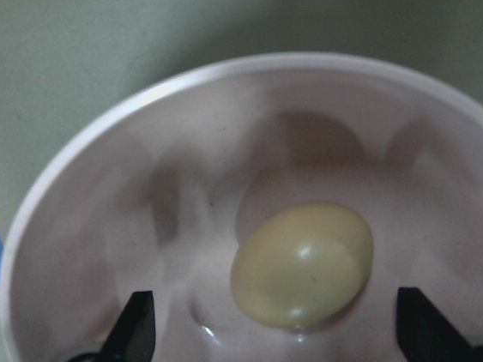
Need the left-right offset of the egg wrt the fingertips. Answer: 0.4 inches to the right
